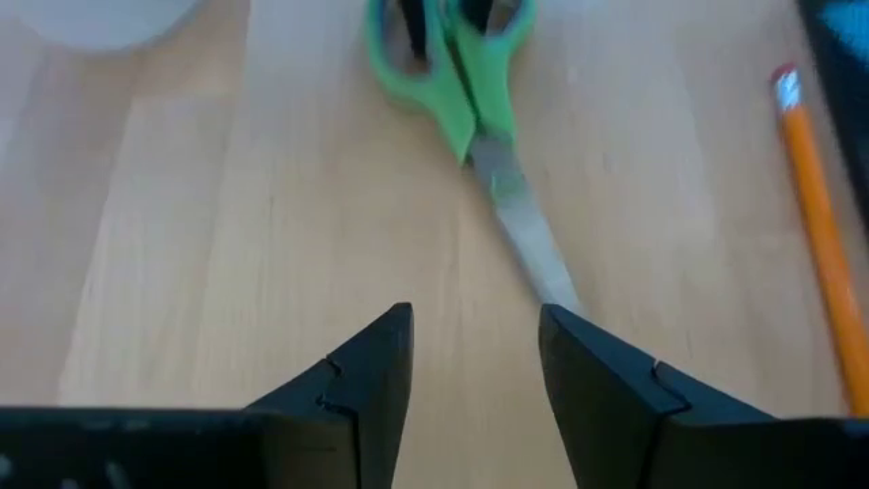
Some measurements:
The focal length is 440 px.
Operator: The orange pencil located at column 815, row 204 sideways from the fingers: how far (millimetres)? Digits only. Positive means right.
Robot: 124
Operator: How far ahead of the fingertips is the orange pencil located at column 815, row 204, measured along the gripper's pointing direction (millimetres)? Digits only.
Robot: 55
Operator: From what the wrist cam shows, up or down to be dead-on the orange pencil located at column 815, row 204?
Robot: up
